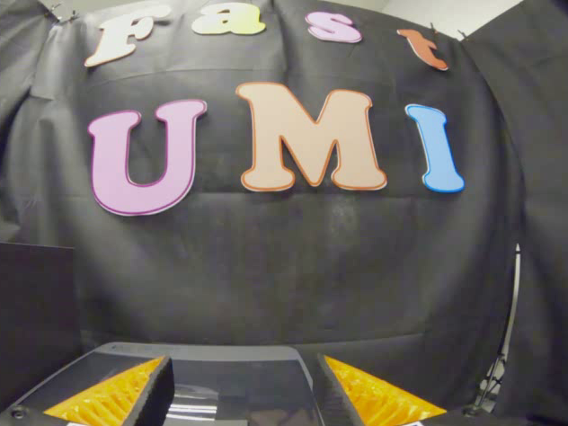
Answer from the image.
Input: Quick one: depth of the surface at (239,217)?
Output: 23.1 inches
Input: What depth does the camera see the surface at (352,309) at?
Output: 23.2 inches
Input: If I'm looking through this camera, how far away is the surface at (231,121)?
Output: 24.3 inches
Input: Could you tell me how far apart the surface at (352,309) and the surface at (231,121) really are?
Output: 21.1 inches
Input: Distance of the surface at (256,276) from the lens?
Output: 22.6 inches
